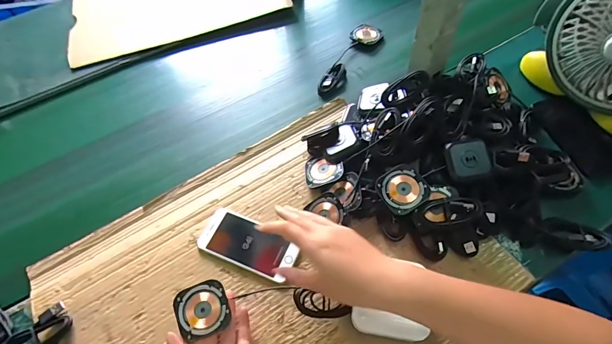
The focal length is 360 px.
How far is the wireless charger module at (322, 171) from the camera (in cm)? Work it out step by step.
Edges: (305, 172), (343, 172)
Real span across the line of sight ≈ 5.8 cm
Span in pixels = 343 - 305 = 38 px
Depth = focal length · real span / span in pixels = 360 · 5.8 / 38 = 54.9 cm
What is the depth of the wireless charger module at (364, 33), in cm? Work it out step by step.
Edges: (351, 31), (382, 38)
Real span across the line of sight ≈ 6.5 cm
Span in pixels = √((382 - 351)² + (38 - 31)²) = 32 px
Depth = focal length · real span / span in pixels = 360 · 6.5 / 32 = 73.1 cm
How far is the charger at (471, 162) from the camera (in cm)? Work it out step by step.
Edges: (446, 164), (490, 156)
Real span across the line of sight ≈ 5.9 cm
Span in pixels = √((490 - 446)² + (164 - 156)²) = 45 px
Depth = focal length · real span / span in pixels = 360 · 5.9 / 45 = 47.2 cm
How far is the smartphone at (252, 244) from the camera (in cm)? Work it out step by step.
Edges: (206, 225), (293, 263)
Real span across the line of sight ≈ 13.1 cm
Span in pixels = √((293 - 206)² + (263 - 225)²) = 95 px
Depth = focal length · real span / span in pixels = 360 · 13.1 / 95 = 49.6 cm
